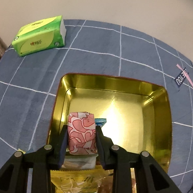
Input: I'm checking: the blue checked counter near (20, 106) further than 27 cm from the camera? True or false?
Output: false
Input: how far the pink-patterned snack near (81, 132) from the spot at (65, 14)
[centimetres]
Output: 40.5
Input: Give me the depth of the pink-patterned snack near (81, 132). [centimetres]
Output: 10.4
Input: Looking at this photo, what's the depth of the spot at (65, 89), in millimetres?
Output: 162
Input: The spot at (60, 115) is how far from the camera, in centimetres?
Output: 14.4
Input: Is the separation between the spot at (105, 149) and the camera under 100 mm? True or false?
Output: true
